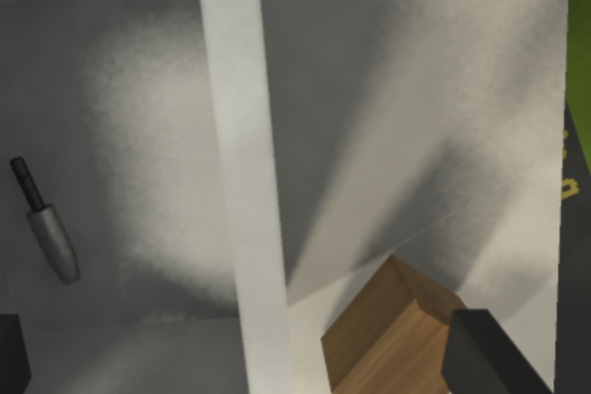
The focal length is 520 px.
fingertips to the spot at column 409, row 218 under 3.8 inches? Write 1 for yes and 0 for no.
Answer:
1
fingertips to the plug at column 47, row 227 under 0.9 inches? Write 1 for yes and 0 for no.
Answer:
0
fingertips to the block at column 392, row 346 under 2 inches? Write 1 for yes and 0 for no.
Answer:
1
